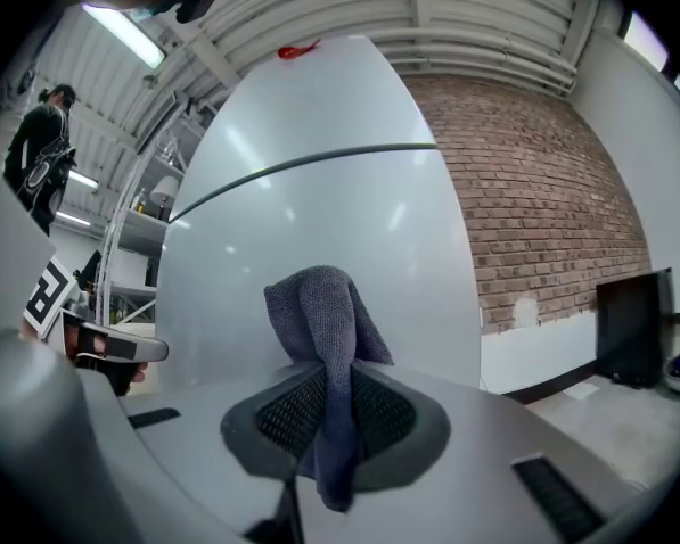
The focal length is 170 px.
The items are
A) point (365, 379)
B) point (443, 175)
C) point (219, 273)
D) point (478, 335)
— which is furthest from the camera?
point (219, 273)

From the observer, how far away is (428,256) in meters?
0.146

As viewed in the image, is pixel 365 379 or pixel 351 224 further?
pixel 351 224

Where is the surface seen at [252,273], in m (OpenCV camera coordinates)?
(-0.100, 0.002, 0.184)

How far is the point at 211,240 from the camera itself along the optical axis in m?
0.215

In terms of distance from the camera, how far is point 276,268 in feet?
0.583

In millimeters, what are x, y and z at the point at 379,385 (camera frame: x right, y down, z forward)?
(20, 57, 77)

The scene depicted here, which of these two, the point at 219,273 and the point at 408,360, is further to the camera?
the point at 219,273

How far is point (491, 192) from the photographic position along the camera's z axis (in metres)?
0.681

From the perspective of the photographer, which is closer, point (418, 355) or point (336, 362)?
point (336, 362)

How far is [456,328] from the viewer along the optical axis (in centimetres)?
12.9

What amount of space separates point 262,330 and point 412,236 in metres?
0.179

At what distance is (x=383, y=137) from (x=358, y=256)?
160mm

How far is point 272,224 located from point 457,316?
211 mm

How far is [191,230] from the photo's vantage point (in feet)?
0.781

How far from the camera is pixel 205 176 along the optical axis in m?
0.265

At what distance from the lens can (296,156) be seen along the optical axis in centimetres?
20.3

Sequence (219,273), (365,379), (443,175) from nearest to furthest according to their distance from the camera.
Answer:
(365,379), (443,175), (219,273)

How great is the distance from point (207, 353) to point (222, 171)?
29.5cm

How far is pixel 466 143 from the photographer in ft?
2.496

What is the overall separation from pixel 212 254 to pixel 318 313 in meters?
0.203

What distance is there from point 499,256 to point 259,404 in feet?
3.163

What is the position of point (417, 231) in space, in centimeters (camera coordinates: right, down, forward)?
(7.3, -3.8, 15.3)
